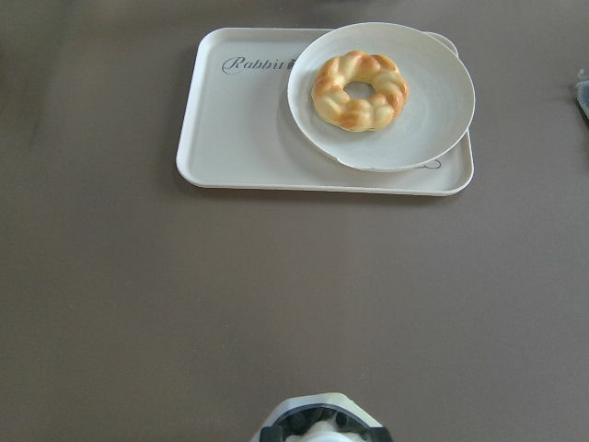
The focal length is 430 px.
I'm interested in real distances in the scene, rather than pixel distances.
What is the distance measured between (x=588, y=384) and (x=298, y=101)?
36.6 centimetres

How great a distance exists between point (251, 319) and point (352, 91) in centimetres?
25.7

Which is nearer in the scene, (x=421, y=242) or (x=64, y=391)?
(x=64, y=391)

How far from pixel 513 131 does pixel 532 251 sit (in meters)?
0.136

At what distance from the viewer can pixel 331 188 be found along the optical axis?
41.4 cm

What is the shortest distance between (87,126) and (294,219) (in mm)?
236

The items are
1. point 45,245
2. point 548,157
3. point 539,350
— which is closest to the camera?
point 539,350

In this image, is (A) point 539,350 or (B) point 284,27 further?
(B) point 284,27

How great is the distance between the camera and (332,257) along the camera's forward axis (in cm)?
38.9

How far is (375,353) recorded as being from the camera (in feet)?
1.168

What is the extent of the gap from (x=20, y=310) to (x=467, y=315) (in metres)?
0.383

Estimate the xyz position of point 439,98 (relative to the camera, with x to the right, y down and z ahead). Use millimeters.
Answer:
(151, -132, 449)

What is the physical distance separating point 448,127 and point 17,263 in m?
0.430

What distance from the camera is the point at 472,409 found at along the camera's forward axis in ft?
1.115

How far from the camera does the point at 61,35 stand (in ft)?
1.606

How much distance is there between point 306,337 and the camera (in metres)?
0.360

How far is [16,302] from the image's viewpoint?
0.365 meters

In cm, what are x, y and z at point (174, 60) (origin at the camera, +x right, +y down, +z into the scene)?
(-13.4, -18.2, 47.7)

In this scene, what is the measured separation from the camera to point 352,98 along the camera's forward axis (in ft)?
1.460

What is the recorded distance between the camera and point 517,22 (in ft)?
1.694

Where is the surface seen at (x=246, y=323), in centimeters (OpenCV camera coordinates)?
(-4.1, 8.5, 36.3)

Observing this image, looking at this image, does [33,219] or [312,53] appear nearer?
[33,219]

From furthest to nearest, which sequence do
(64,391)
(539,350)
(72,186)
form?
(72,186) → (539,350) → (64,391)
